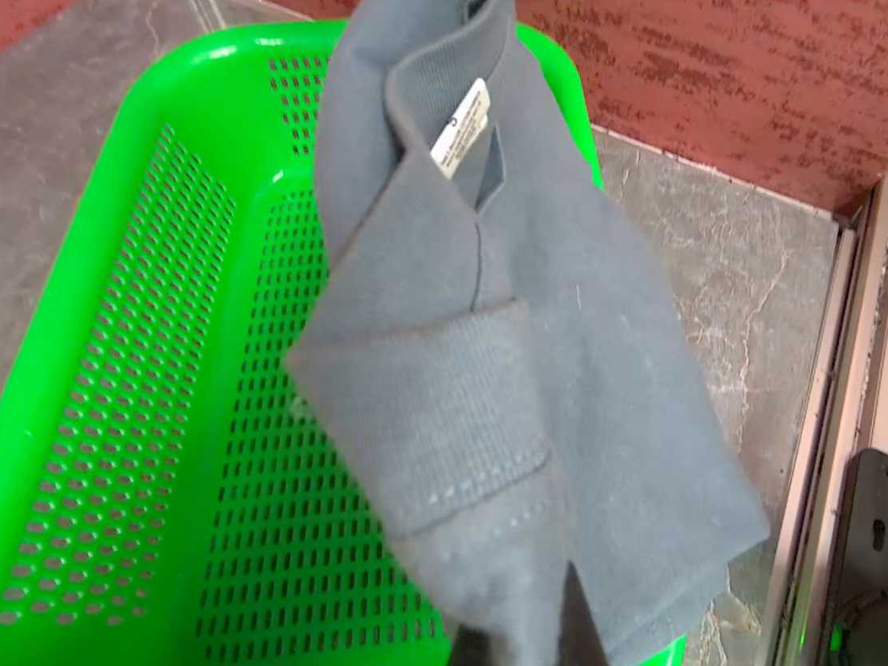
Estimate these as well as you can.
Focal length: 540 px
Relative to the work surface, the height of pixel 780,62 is 6.4 centimeters.
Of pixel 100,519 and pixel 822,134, pixel 822,134 is lower.
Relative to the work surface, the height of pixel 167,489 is 2.2 centimeters.
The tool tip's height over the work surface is 20.7 centimeters.
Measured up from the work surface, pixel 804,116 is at 2.8 centimeters.
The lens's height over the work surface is 31.4 centimeters.
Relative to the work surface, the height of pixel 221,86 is 7.8 centimeters.
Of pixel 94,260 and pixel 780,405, pixel 94,260 is higher.
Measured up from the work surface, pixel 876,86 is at 6.8 centimeters.
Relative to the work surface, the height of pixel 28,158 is 0.0 centimeters.
